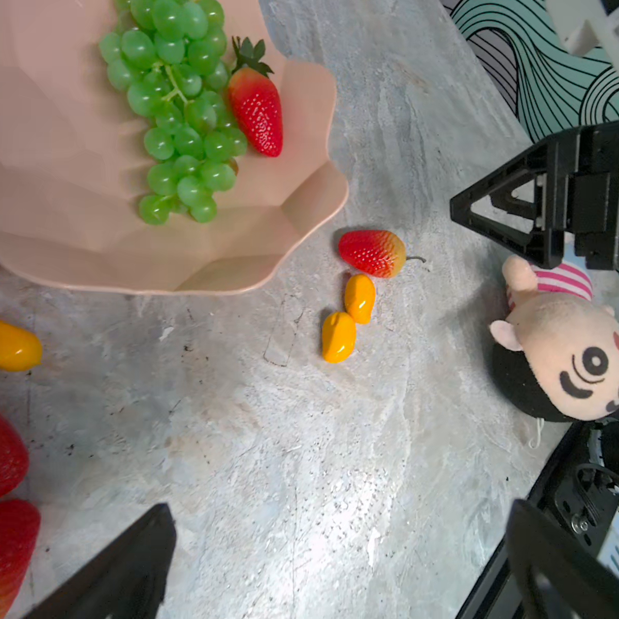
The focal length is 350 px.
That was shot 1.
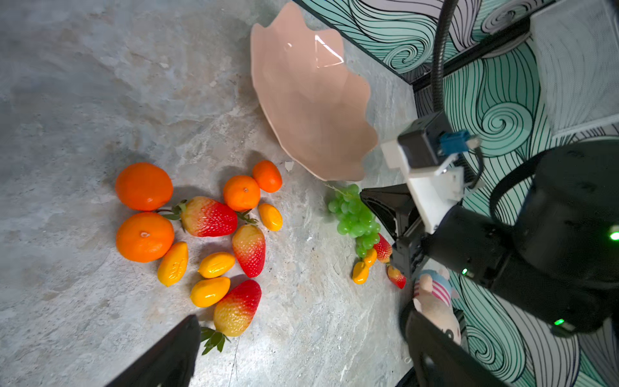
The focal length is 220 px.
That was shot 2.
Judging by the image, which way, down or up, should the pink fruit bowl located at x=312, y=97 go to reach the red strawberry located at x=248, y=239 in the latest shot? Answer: Down
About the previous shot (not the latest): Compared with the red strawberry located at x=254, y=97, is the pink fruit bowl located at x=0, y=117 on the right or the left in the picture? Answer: Left
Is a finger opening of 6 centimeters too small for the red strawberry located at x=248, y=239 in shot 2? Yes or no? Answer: No
